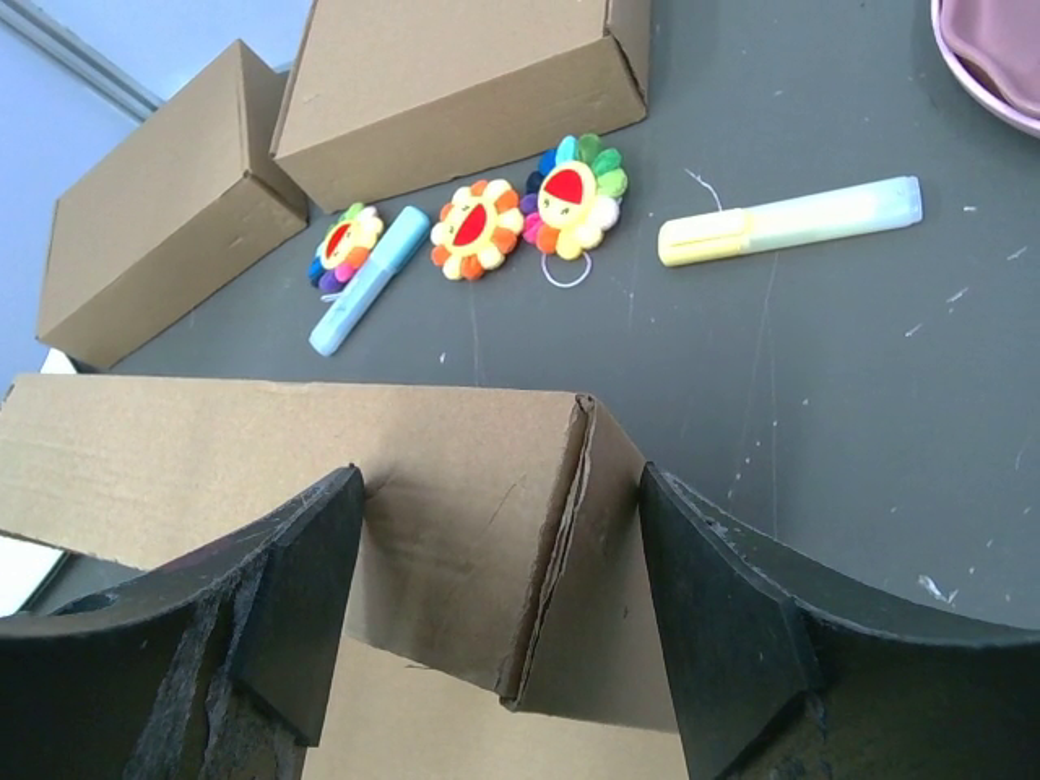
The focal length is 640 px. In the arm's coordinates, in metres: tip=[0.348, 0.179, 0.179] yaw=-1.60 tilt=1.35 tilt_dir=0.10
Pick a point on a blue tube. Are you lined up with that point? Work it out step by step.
Blue tube: at (410, 228)
Going straight down, the gripper lands at: (503, 481)
Error right in the picture ≈ -0.152 m
Error up in the picture ≈ 0.237 m
Picture right, in the arm's axes = (cos(yaw), sin(yaw)) = (cos(-1.60), sin(-1.60)) = (-0.029, -1.000)
Picture up, in the arm's axes = (-sin(yaw), cos(yaw)) = (1.000, -0.029)
Move = error right × picture right + error up × picture up = -0.152 × (-0.029, -1.000) + 0.237 × (1.000, -0.029) = (0.241, 0.145) m
Target = tip + move = (0.348, 0.179) + (0.241, 0.145) = (0.589, 0.324) m
Length of the move = √(0.241² + 0.145²) = 0.281 m
Lined up (within 0.02 m)? 0.281 ≥ 0.02, so no
